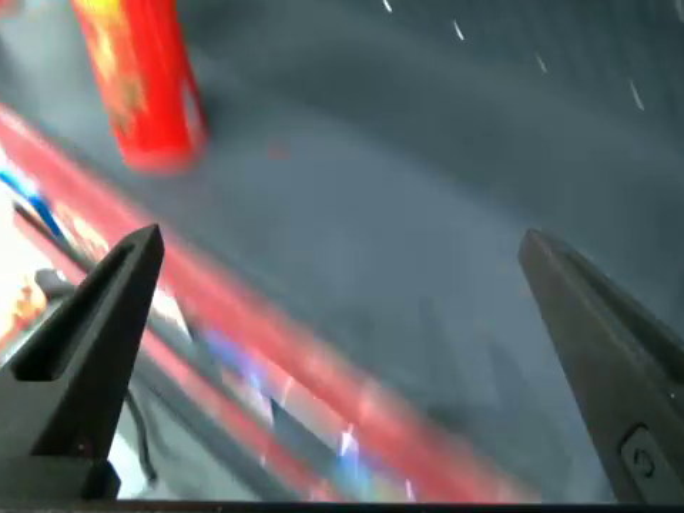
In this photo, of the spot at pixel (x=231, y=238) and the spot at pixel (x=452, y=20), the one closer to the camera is the spot at pixel (x=231, y=238).
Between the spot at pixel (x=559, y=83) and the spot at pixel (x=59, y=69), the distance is 17.0 in.
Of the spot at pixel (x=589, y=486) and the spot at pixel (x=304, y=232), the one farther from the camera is the spot at pixel (x=304, y=232).
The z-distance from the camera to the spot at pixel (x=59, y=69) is 15.6 in.
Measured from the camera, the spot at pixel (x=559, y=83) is 15.2 in away.
